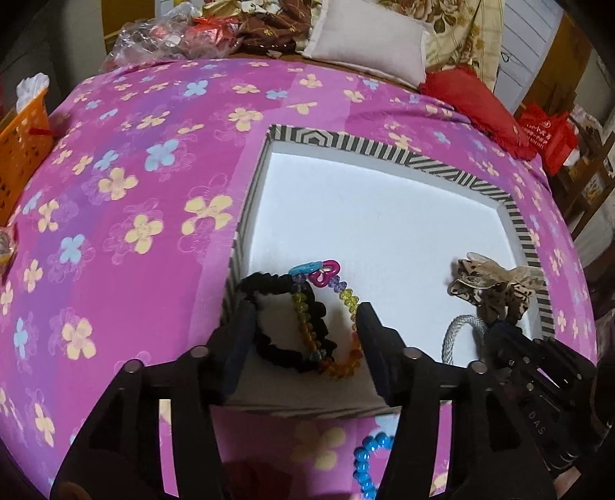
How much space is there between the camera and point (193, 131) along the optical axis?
0.724 ft

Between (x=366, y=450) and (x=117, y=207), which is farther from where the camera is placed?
(x=117, y=207)

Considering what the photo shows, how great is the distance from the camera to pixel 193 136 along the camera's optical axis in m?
0.22

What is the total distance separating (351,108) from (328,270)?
24.8cm

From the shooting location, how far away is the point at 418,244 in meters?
0.20

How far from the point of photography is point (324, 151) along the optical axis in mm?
225

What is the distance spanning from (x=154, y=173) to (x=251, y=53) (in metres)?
0.62

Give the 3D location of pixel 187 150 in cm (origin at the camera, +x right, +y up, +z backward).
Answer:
(-12.4, 10.7, -21.4)

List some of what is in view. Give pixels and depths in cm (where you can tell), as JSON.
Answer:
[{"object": "rainbow bead bracelet", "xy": [346, 300]}, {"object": "black scrunchie", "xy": [269, 335], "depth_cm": 14.6}, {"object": "bow", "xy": [488, 285], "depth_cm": 15.9}, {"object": "striped-rim box", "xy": [419, 160], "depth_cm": 22.0}, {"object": "silver bracelet", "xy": [457, 335]}]

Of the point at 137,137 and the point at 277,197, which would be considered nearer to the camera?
the point at 277,197

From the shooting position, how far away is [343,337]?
0.15m

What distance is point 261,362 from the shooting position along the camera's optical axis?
0.14 meters

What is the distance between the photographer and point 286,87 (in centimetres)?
33.0

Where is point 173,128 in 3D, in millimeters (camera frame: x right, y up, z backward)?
(-167, 159, -241)

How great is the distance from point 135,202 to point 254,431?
216 millimetres

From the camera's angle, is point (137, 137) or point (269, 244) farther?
point (137, 137)

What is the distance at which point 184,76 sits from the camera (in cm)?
33.5

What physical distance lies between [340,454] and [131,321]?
0.17 meters
